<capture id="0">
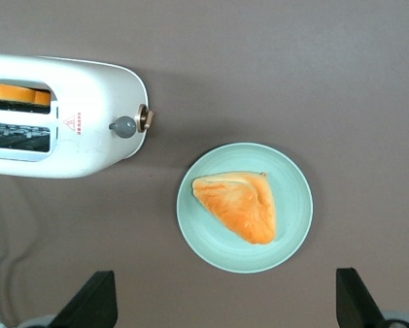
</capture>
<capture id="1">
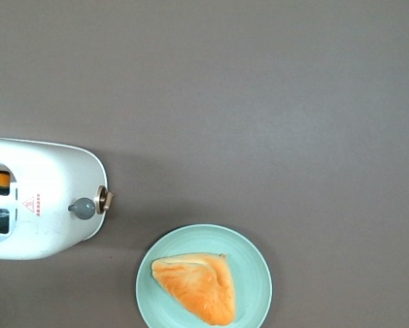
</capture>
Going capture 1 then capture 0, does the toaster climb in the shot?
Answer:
yes
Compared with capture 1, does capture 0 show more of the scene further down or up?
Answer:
down
